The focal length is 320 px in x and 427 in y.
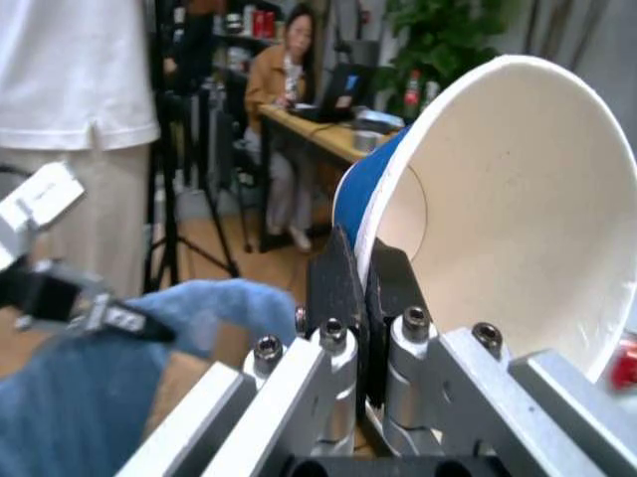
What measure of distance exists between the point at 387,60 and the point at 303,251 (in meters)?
1.506

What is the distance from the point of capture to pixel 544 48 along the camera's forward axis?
2.028 metres

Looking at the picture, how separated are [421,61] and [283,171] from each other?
1.246 m

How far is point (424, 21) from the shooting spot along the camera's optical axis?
235.6 cm

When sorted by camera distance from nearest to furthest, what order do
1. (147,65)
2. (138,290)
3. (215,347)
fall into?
(215,347)
(147,65)
(138,290)

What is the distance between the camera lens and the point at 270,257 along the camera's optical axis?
7.175 feet

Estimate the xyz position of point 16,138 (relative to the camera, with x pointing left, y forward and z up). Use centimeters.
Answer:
(50.8, 54.3, 13.0)

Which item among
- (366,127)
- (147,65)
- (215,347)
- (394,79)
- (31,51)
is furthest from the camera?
(394,79)

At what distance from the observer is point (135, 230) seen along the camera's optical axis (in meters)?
0.721

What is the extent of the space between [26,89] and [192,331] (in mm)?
489

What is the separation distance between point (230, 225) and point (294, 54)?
104.2 centimetres

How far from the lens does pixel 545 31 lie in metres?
2.111

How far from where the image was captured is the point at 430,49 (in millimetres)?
2388

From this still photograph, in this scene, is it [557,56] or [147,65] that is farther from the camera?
[557,56]

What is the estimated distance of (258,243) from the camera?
226.5cm

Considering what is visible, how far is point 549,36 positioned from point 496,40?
1.327 feet

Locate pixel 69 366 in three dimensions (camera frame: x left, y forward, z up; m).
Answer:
(0.213, 0.276, -0.081)

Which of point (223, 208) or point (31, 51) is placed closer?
point (31, 51)

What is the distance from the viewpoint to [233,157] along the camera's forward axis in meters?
2.031

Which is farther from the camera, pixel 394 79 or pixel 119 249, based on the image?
pixel 394 79

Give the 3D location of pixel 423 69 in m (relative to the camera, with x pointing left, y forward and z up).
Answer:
(-0.819, 2.435, 0.977)

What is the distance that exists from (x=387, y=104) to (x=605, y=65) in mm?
1385

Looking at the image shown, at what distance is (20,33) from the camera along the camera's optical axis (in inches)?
19.98
